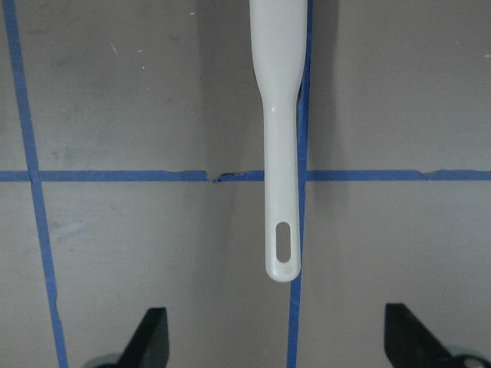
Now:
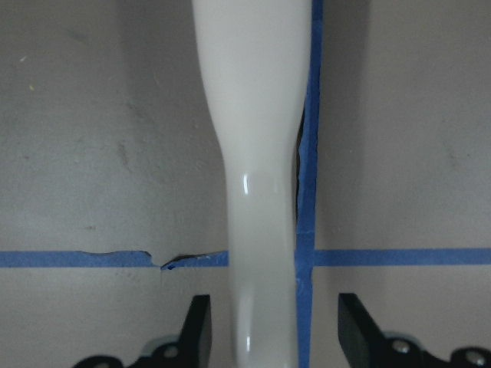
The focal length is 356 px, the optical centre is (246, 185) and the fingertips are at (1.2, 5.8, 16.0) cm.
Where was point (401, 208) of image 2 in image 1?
[357, 144]
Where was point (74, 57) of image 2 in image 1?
[169, 51]
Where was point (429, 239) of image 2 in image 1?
[374, 164]
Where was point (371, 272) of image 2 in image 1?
[340, 185]
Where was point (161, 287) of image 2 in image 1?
[212, 193]
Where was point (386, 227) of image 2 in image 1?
[348, 156]
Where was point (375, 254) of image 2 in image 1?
[342, 173]
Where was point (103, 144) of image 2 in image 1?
[183, 102]
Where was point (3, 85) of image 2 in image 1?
[126, 66]
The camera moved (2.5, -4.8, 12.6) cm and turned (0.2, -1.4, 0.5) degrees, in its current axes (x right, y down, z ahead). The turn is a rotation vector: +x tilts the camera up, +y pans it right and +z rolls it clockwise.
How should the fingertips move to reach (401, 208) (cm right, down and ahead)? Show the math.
Same point in image 1: (357, 144)
Lens distortion: small
Without the rotation = (357, 144) rotated by (-0.2, 1.4, -0.5) degrees = (366, 144)
Parallax in y = 144 - 208 = -64 px
Pixels from centre = 144 - 185 = -41 px
Depth = (focal length * move down - pixels from centre * move ahead) / parallax = (356 * (-4.8) - (-41) * 12.6) / (-64) = (-1708.8 - (-516.6)) / (-64) = -1192.2 / (-64) = 18.6 cm
Right of the camera = (x - centre x) * depth / focal length = (401 - 246) * 18.6 / 356 = 8.1 cm
Down from the camera = (y - centre y) * depth / focal length = (208 - 185) * 18.6 / 356 = 1.2 cm
Offset = (right, down, depth) - fingertips = (8.1, 1.2, 18.6) - (1.2, 5.8, 16.0) = (6.9, -4.6, 2.6) cm
If I closed now, would that point be between the fingertips? no
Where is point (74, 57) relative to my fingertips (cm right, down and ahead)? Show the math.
Same point in image 1: (169, 51)
Lens distortion: small
Without the rotation = (169, 51) rotated by (-0.2, 1.4, -0.5) degrees = (177, 54)
Parallax in x = 177 - 74 = 103 px
Pixels from centre = 177 - 246 = -69 px
Depth = (focal length * move right - pixels from centre * move ahead) / parallax = (356 * 2.5 - (-69) * 12.6) / 103 = (890 - (-869.4)) / 103 = 1759.4 / 103 = 17.1 cm
Right of the camera = (x - centre x) * depth / focal length = (74 - 246) * 17.1 / 356 = -8.3 cm
Down from the camera = (y - centre y) * depth / focal length = (57 - 185) * 17.1 / 356 = -6.1 cm
Offset = (right, down, depth) - fingertips = (-8.3, -6.1, 17.1) - (1.2, 5.8, 16.0) = (-9.5, -11.9, 1.1) cm
If I closed now, would that point be between the fingertips? no
